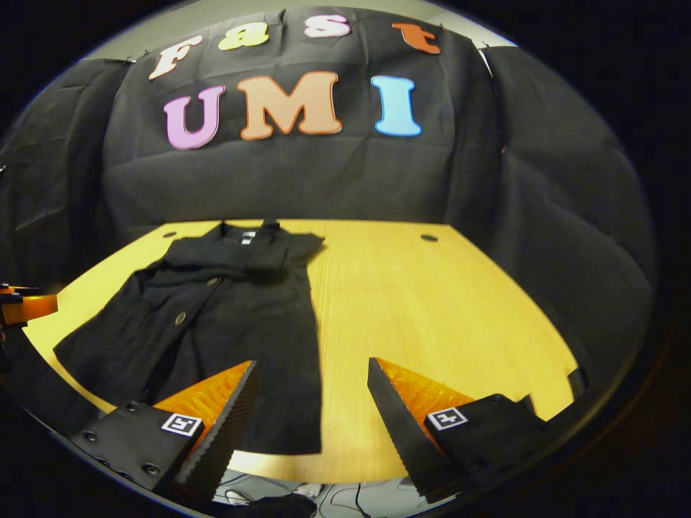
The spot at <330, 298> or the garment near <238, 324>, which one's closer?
garment near <238, 324>
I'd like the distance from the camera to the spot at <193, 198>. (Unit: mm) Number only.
771
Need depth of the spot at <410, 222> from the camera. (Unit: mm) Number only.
861
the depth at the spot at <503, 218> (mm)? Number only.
839
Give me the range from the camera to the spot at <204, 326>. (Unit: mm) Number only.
265
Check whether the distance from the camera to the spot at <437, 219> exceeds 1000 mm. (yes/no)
No
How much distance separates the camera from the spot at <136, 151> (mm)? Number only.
600
